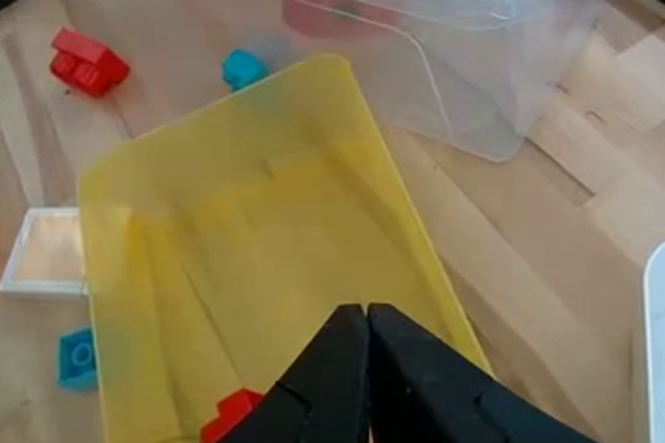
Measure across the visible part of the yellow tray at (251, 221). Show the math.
Physical size ≈ 20.6 cm
Edges: (91, 307), (414, 208)
Size in the image = √((414 - 91)² + (307 - 208)²) = 338 px
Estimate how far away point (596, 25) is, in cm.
41.7
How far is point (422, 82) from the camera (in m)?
0.356
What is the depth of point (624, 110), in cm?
38.3
